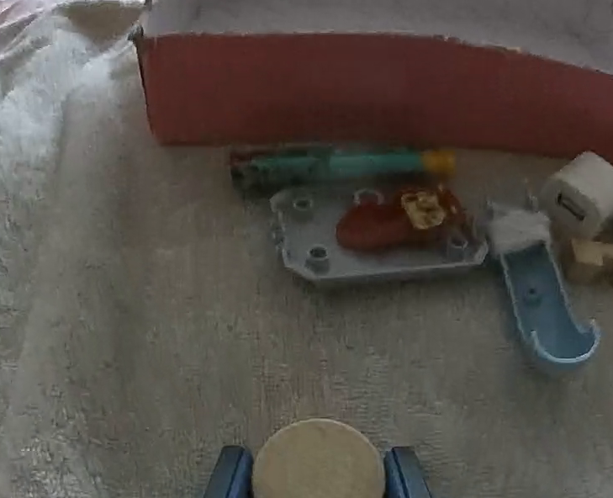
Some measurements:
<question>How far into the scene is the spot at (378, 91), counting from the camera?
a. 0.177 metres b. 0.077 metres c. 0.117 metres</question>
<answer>a.</answer>
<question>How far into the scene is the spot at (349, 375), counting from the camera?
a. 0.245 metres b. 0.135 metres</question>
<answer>b.</answer>
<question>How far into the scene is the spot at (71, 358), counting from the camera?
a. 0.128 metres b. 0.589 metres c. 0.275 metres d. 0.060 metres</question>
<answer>a.</answer>
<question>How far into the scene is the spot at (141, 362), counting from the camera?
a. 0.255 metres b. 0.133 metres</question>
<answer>b.</answer>
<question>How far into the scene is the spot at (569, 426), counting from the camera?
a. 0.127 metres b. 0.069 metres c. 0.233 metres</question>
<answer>a.</answer>
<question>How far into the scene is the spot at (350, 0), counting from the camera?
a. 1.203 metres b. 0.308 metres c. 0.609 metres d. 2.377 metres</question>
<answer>b.</answer>
